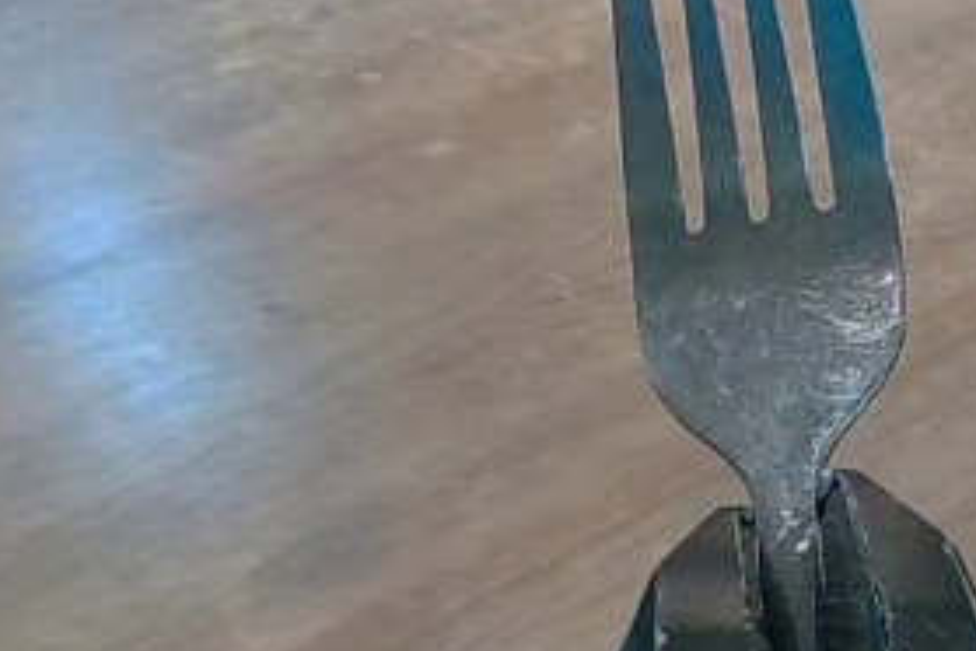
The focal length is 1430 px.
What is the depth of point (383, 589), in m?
0.25
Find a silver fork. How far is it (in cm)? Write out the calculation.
Position in the image: (767, 320)
Edge pixels: (635, 258), (896, 236)
Apparent size = √((896 − 635)² + (258 − 236)²) = 262 px
Actual size ≈ 2.3 cm
Depth = focal length × actual size / apparent size = 1430 × 2.3 / 262 = 12.6 cm
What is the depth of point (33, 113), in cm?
44.9
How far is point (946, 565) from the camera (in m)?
0.09
